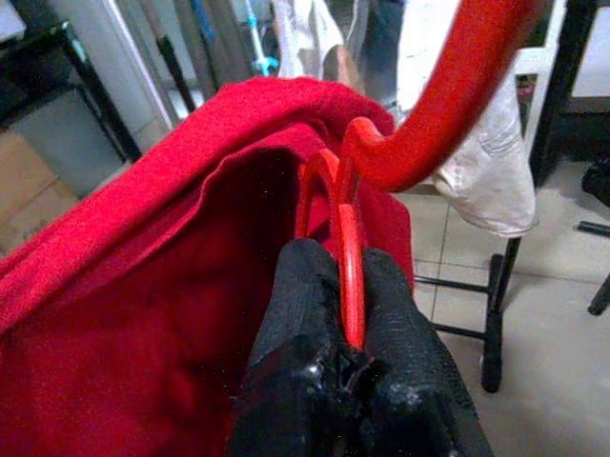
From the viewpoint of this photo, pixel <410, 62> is 18 inches away.
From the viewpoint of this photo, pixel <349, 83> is 19 inches away.
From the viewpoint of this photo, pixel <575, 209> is 40 inches away.
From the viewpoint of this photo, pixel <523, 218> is 23 inches away.
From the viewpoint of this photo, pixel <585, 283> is 35 inches away.
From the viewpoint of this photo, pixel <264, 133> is 5 inches away.
